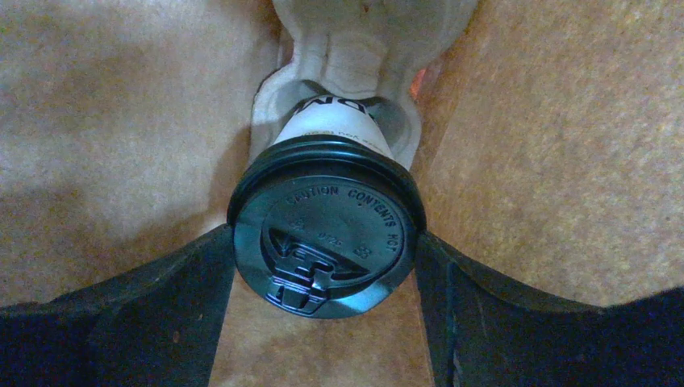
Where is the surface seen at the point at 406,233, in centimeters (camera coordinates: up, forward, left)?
(-1.6, 13.1, -2.6)

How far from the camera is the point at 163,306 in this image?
86 mm

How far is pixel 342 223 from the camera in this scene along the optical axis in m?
0.13

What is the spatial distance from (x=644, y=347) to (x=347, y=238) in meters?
0.10

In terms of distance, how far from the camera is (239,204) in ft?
0.44

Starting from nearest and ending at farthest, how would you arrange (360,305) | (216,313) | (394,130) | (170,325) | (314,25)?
(170,325), (216,313), (360,305), (314,25), (394,130)

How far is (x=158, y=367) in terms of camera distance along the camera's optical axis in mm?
84

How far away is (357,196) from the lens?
12.4 cm

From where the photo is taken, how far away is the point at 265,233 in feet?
0.45

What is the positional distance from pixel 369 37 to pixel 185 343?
0.17 m

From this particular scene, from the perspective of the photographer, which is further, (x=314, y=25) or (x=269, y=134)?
(x=269, y=134)

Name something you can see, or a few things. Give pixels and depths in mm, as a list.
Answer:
- pulp carrier [363, 48]: 190 mm
- takeout coffee [331, 218]: 130 mm

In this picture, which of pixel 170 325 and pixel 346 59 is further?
pixel 346 59

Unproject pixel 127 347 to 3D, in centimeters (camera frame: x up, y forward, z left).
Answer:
(-3.3, 7.2, 4.4)

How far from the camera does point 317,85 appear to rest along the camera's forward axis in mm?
204

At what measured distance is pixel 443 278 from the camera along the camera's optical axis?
0.340ft

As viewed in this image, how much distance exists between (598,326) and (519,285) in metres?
0.04

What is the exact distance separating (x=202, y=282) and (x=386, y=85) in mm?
147
